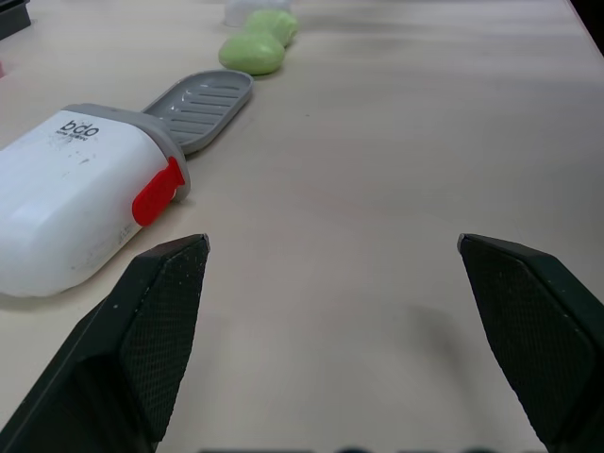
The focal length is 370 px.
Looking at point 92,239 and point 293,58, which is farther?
point 293,58

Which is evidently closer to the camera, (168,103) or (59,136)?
(59,136)

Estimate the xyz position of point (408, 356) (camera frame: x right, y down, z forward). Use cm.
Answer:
(2.7, 3.5, 9.8)

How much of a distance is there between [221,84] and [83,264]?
0.535 ft

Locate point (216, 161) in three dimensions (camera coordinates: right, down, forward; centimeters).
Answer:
(-4.4, -3.2, 18.7)

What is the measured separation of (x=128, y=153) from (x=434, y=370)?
12.8 centimetres

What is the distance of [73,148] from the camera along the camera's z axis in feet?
0.46

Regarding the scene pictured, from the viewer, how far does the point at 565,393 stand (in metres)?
0.06

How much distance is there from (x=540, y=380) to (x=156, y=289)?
0.07 metres

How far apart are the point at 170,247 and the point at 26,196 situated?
0.07 metres

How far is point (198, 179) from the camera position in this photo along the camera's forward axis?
17.7cm

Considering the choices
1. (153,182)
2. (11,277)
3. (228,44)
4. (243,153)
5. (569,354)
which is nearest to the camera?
(569,354)

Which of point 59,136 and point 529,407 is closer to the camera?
point 529,407

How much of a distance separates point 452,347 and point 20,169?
154mm

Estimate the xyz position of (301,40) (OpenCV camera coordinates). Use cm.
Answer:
(-0.3, -15.8, 31.5)

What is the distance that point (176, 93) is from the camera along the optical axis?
0.24 meters

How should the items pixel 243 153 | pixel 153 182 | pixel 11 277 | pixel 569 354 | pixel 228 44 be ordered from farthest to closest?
pixel 228 44 → pixel 243 153 → pixel 153 182 → pixel 11 277 → pixel 569 354

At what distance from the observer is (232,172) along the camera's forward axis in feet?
0.58

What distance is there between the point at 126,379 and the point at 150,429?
1.3 centimetres

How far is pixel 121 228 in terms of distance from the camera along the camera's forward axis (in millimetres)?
138

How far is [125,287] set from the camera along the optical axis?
67mm

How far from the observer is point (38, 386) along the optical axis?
5.4 cm

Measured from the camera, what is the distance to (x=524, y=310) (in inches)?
2.85
